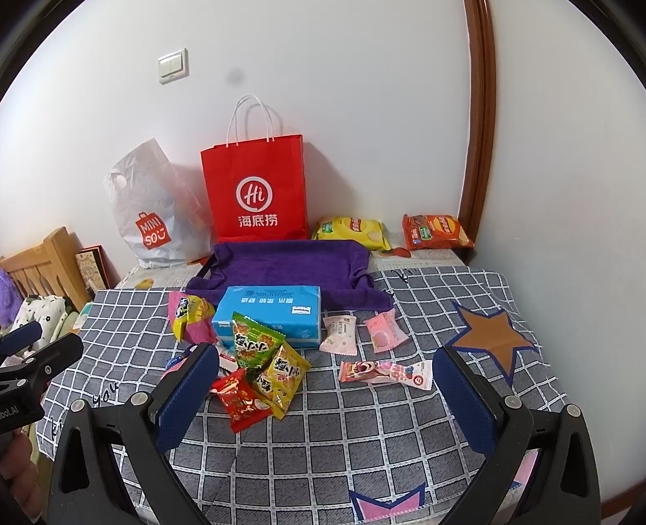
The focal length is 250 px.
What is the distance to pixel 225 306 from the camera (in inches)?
13.94

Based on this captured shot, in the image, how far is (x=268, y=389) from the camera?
0.882ft

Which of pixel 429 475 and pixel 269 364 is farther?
pixel 269 364

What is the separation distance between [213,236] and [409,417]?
23.46 inches

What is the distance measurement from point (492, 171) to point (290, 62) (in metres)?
0.58

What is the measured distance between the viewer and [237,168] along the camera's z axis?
1.661 feet

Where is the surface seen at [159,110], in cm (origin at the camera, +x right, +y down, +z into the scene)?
(-43.0, -40.7, 48.2)

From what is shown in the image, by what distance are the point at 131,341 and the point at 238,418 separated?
27.2 centimetres

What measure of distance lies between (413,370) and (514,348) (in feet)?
0.63

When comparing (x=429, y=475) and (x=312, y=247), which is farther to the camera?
(x=312, y=247)

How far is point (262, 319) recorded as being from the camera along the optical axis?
0.33 metres

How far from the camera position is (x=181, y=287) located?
48.0 cm

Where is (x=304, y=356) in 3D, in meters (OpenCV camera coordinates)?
(-0.026, 0.133, 0.343)

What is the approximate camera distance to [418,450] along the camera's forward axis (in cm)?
21.0

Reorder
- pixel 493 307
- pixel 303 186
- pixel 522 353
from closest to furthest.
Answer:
pixel 522 353
pixel 493 307
pixel 303 186

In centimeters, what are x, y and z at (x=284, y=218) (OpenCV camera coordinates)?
(-8.8, -9.9, 57.1)

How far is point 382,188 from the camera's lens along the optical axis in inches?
25.54

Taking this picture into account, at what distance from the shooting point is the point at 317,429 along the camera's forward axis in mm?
242

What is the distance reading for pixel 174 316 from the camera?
34.4 centimetres

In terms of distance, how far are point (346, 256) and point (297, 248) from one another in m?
0.12

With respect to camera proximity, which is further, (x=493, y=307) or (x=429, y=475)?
(x=493, y=307)

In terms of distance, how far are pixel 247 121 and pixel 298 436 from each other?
637 millimetres

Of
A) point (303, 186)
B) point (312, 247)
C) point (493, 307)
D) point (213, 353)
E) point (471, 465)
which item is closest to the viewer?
point (213, 353)
